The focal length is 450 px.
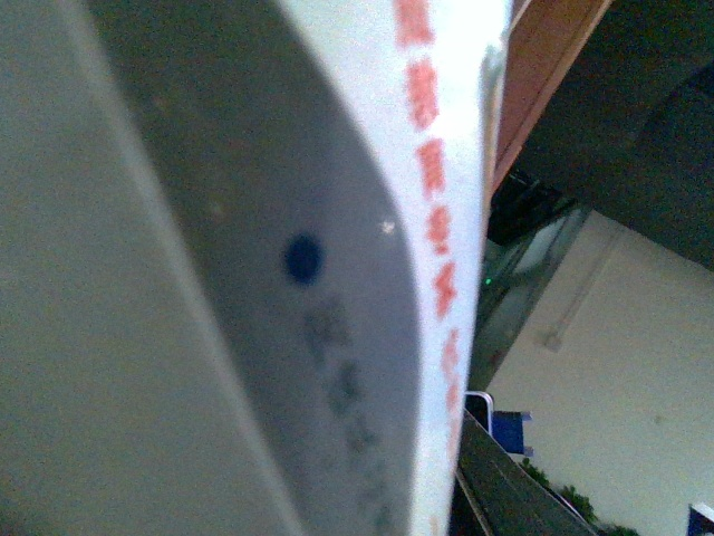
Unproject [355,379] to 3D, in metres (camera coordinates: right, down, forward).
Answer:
(0.000, 0.015, 0.062)

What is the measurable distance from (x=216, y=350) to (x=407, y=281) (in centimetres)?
2.7

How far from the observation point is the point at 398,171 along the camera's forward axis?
61 millimetres

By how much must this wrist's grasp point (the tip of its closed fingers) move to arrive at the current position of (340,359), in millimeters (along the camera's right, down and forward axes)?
(-11, -10, -41)

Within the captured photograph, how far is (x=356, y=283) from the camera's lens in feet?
0.199

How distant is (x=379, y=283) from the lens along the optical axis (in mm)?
62

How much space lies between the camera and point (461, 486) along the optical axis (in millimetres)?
73

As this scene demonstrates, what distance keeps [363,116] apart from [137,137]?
0.029 metres

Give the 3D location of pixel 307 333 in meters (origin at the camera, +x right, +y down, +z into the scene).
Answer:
(-0.007, 0.008, 0.060)

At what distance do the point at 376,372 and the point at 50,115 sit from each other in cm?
5.3

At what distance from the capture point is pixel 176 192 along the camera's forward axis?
56 millimetres

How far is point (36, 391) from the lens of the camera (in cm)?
5.6

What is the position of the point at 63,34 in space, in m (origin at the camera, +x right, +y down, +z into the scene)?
(-0.036, -0.030, 0.054)

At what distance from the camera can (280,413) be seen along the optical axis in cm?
5.9

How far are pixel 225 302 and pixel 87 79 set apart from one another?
0.106 feet

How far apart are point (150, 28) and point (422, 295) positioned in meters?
0.050

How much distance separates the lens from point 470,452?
0.072m

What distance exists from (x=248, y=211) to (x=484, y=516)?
0.184 feet

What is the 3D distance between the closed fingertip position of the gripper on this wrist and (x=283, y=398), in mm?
47

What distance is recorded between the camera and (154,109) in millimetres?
55
